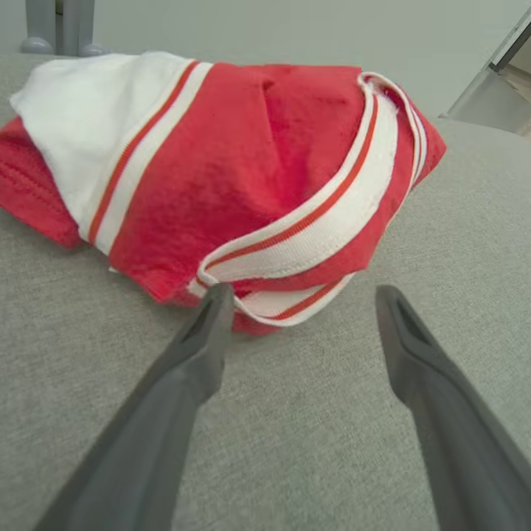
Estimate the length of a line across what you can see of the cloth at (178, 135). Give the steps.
Actual size ≈ 16.7 cm
Opposite edges: (50, 61), (374, 249)
Size in the image = √((374 − 50)² + (249 − 61)²) = 375 px
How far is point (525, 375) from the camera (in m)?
0.242
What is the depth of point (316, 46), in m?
0.669
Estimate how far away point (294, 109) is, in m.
0.155
